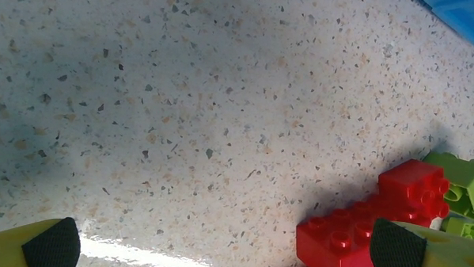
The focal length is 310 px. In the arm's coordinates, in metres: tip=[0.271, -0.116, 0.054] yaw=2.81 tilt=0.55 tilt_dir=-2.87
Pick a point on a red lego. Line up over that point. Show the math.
Red lego: at (416, 183)
Spot straight below the gripper: (179, 186)
Gap right in the image ≈ 0.133 m
Gap up in the image ≈ -0.014 m
Image right, in the arm's axes = (cos(yaw), sin(yaw)) = (cos(2.81), sin(2.81)) = (-0.946, 0.326)
Image up, in the arm's axes = (-sin(yaw), cos(yaw)) = (-0.326, -0.946)
Move = gap right · image right + gap up · image up = 0.133 · (-0.946, 0.326) + (-0.014) · (-0.326, -0.946) = (-0.121, 0.057) m
Goal = tip + move = (0.271, -0.116) + (-0.121, 0.057) = (0.150, -0.059) m
Distance to move = √((-0.121)² + 0.057²) = 0.134 m
Already lined up (within 0.02 m)? 0.134 ≥ 0.02, so no
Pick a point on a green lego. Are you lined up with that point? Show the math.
Green lego: at (459, 170)
Spot straight below the gripper: (179, 186)
Gap right in the image ≈ 0.166 m
Gap up in the image ≈ -0.009 m (as if seen from straight overhead; perspective puts the point's pixel above the landing spot)
Image right, in the arm's axes = (cos(yaw), sin(yaw)) = (cos(2.81), sin(2.81)) = (-0.946, 0.326)
Image up, in the arm's axes = (-sin(yaw), cos(yaw)) = (-0.326, -0.946)
Move = gap right · image right + gap up · image up = 0.166 · (-0.946, 0.326) + (-0.009) · (-0.326, -0.946) = (-0.154, 0.063) m
Goal = tip + move = (0.271, -0.116) + (-0.154, 0.063) = (0.117, -0.053) m
Distance to move = √((-0.154)² + 0.063²) = 0.166 m
Lined up (within 0.02 m)? 0.166 ≥ 0.02, so no
